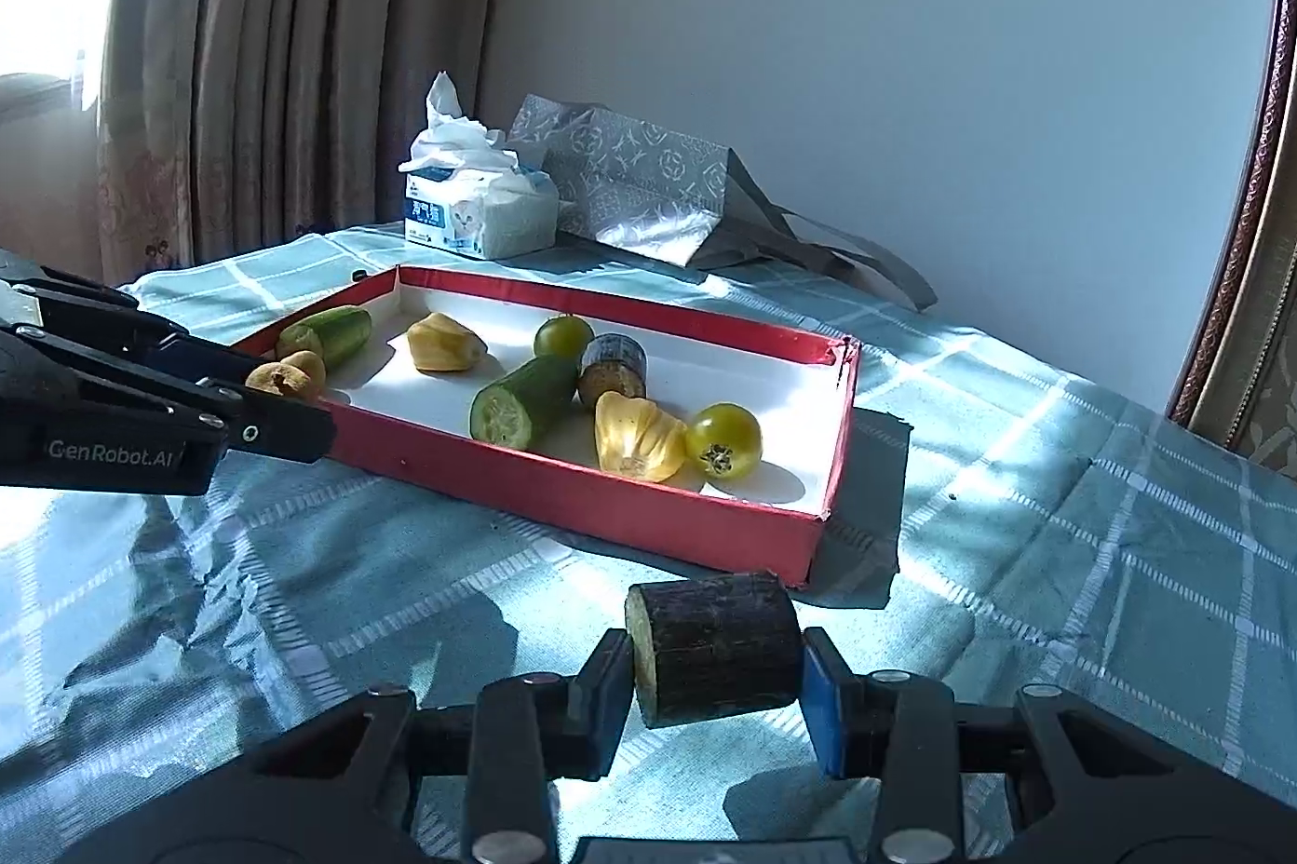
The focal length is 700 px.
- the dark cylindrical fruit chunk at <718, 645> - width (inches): 1.3
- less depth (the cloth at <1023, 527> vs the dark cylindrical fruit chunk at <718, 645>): dark cylindrical fruit chunk
